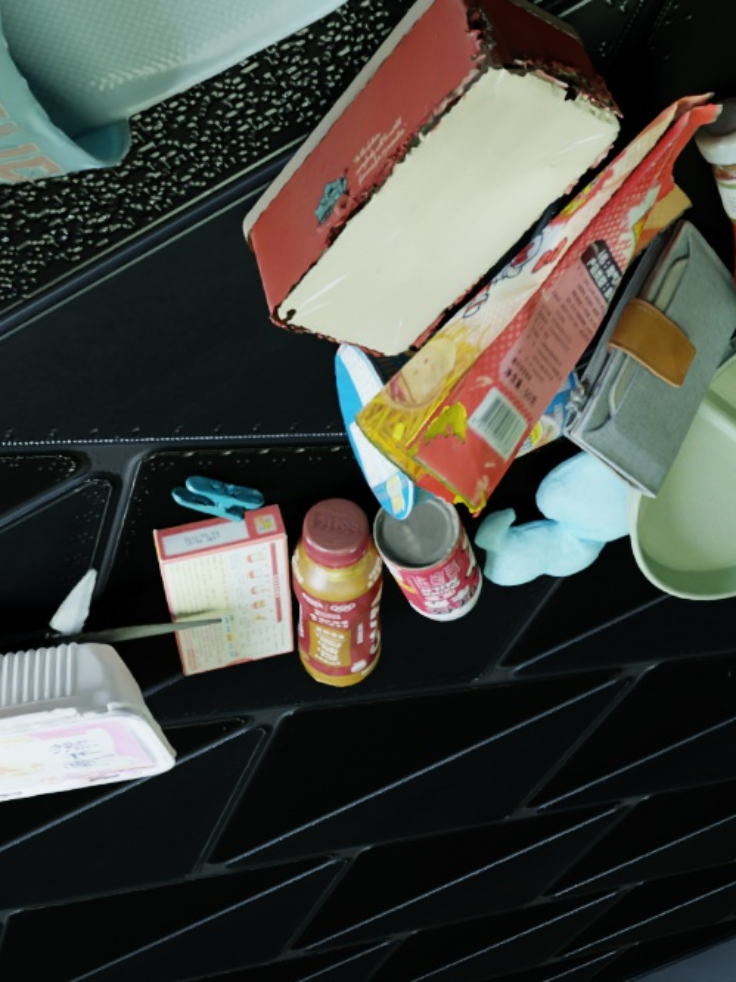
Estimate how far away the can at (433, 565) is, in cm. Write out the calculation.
Edge pixels: (414, 505), (463, 616)
Physical size ≈ 7.9 cm
Size in pixels = √((463 - 414)² + (616 - 505)²) = 121 px
Focal length ≈ 1350 px
Depth = focal length · physical size / size in pixels = 1350 · 7.9 / 121 = 88.1 cm
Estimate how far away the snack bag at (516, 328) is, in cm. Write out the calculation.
Edge pixels: (719, 109), (396, 464)
Physical size ≈ 22.3 cm
Size in pixels = √((719 - 396)² + (464 - 109)²) = 480 px
Depth = focal length · physical size / size in pixels = 1350 · 22.3 / 480 = 62.7 cm
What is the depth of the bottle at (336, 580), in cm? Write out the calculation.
Edge pixels: (336, 498), (336, 686)
Physical size ≈ 12.3 cm
Size in pixels = 686 - 498 = 188 px
Depth = focal length · physical size / size in pixels = 1350 · 12.3 / 188 = 88.3 cm
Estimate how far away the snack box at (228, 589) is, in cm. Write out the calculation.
Edge pixels: (212, 518), (243, 663)
Physical size ≈ 9.5 cm
Size in pixels = √((243 - 212)² + (663 - 518)²) = 148 px
Depth = focal length · physical size / size in pixels = 1350 · 9.5 / 148 = 86.7 cm
